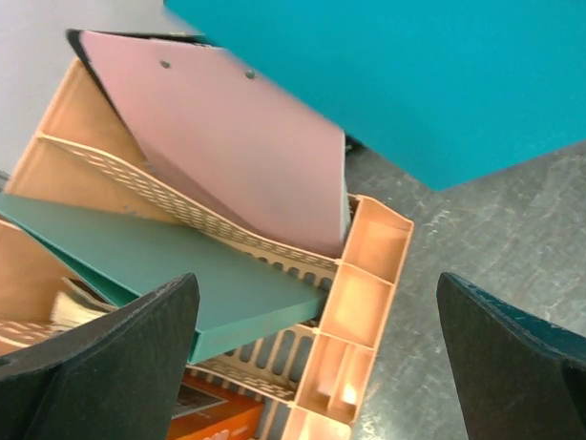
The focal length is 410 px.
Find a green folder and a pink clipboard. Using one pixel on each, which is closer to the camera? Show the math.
Green folder: pixel (126, 252), depth ≈ 33.1 cm
Pink clipboard: pixel (239, 145), depth ≈ 39.2 cm
Compare the depths: 33.1 < 39.2
Closer: green folder
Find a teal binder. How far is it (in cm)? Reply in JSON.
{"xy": [469, 85], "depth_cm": 28.3}
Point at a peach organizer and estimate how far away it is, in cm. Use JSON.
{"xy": [70, 167], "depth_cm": 39.1}
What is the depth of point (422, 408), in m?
0.489
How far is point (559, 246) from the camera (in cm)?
51.3
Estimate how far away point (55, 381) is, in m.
0.069
